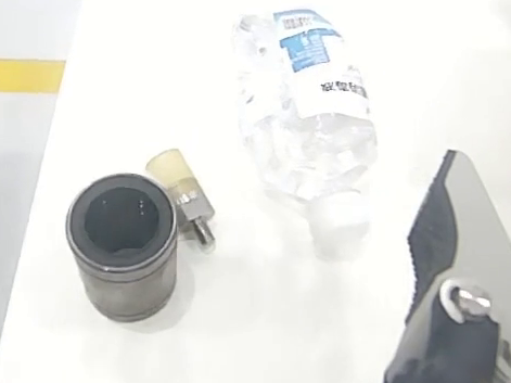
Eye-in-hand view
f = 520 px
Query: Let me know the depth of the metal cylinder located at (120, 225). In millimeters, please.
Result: 262
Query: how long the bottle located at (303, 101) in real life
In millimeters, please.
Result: 158
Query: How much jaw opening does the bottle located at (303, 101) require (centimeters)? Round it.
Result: 8
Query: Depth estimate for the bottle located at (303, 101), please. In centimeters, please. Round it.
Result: 31
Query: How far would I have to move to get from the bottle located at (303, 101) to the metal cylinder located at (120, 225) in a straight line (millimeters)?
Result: 131
